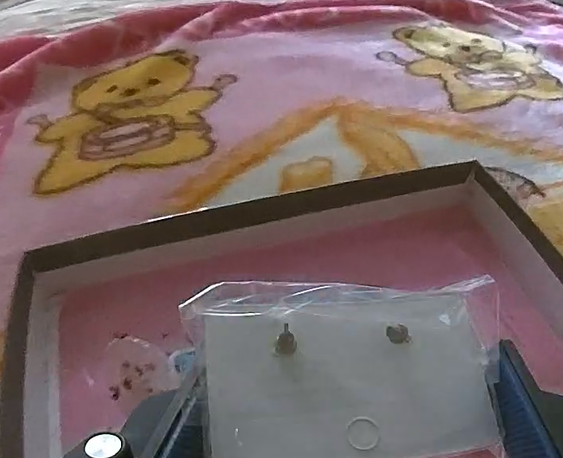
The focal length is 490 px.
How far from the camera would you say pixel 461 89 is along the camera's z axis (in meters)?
0.459

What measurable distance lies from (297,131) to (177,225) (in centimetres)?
16.3

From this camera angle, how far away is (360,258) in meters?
0.302

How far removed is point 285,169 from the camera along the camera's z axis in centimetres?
37.2

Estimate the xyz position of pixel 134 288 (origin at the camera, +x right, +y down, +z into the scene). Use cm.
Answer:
(-9.1, 3.6, 29.1)

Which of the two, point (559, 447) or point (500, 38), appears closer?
point (559, 447)

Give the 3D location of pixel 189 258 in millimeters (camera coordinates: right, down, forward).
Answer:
(-57, 18, 300)

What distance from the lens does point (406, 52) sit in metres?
0.520

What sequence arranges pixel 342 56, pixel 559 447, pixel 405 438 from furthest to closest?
pixel 342 56 > pixel 405 438 > pixel 559 447

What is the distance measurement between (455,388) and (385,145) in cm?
31.5

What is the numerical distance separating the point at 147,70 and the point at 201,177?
201 mm

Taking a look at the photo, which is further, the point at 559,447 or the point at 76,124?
the point at 76,124

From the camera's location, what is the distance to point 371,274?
0.959ft

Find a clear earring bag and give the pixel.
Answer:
(346,386)

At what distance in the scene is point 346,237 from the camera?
31.3 cm

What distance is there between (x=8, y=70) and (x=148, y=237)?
0.358m

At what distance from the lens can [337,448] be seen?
9.5 centimetres

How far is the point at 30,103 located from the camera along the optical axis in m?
0.474
